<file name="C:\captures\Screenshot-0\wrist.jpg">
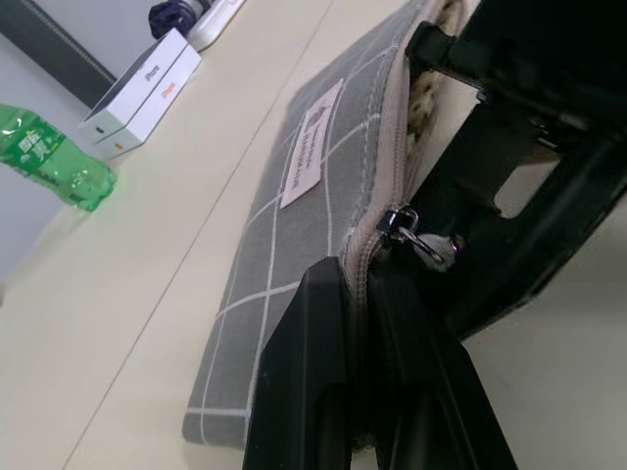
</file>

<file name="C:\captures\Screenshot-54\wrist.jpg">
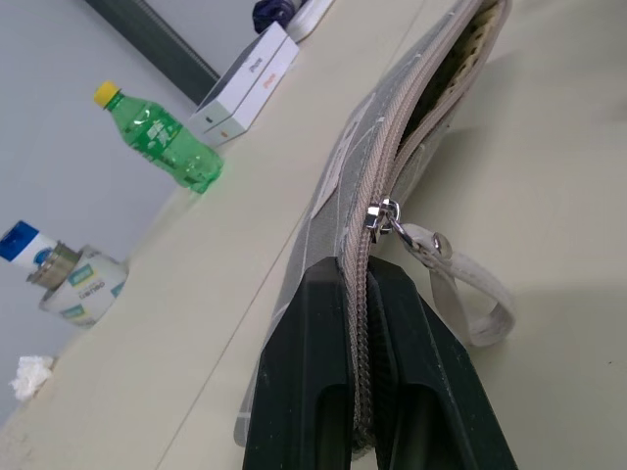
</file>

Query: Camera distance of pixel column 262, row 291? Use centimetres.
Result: Roughly 25.6 cm
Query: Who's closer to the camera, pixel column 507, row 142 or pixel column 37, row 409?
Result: Pixel column 507, row 142
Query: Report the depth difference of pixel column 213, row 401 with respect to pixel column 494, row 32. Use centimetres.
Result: Roughly 8.0 cm
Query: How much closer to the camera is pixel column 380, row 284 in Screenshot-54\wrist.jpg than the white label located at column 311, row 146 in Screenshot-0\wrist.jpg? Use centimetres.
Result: 8.4 cm
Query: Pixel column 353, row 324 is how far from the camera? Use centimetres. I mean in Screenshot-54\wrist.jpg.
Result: Roughly 7.4 cm
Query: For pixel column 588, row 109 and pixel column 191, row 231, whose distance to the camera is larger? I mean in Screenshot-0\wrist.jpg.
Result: Pixel column 191, row 231
